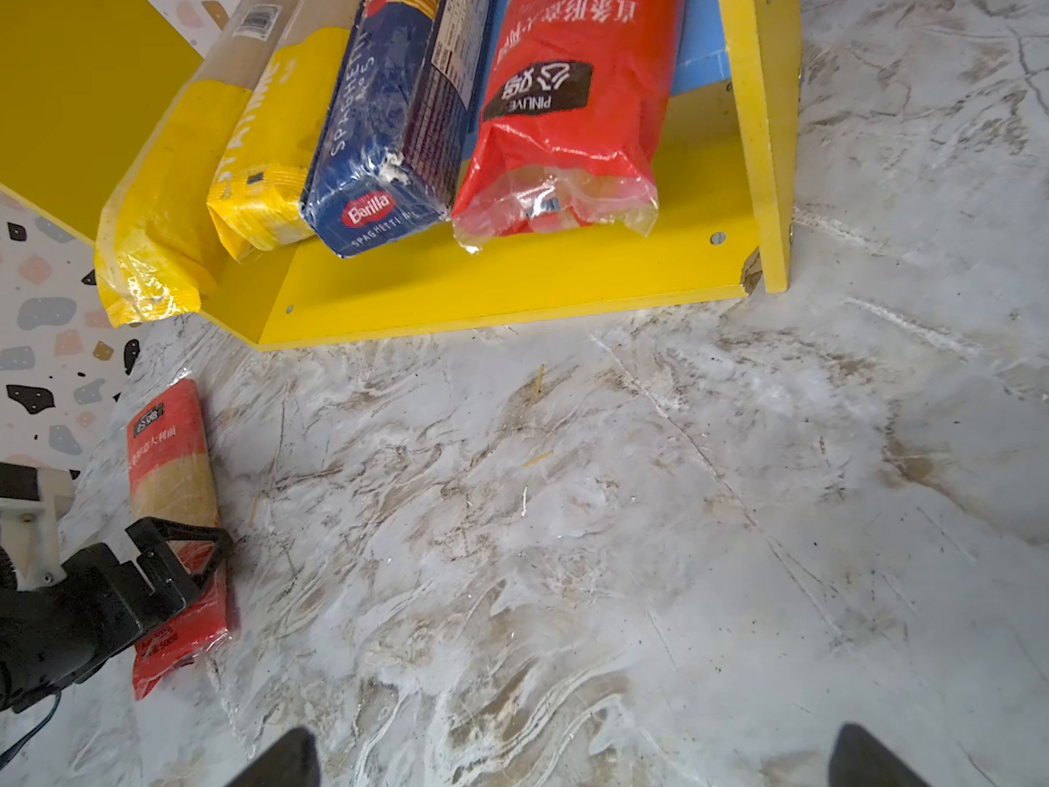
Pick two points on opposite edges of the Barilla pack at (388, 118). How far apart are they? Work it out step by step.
Actual span ≈ 5.9 cm
Edge pixels: (331, 103), (464, 139)
Apparent span = √((464 - 331)² + (139 - 103)²) = 138 px
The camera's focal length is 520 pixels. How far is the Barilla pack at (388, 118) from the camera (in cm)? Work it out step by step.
Distance from the camera = focal length × actual span / apparent span = 520 × 5.9 / 138 = 22.2 cm
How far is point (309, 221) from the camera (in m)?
0.231
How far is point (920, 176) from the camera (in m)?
0.302
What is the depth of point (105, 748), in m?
0.425
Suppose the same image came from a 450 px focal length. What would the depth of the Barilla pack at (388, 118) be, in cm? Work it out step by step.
Distance from the camera = focal length × actual span / apparent span = 450 × 5.9 / 138 = 19.2 cm
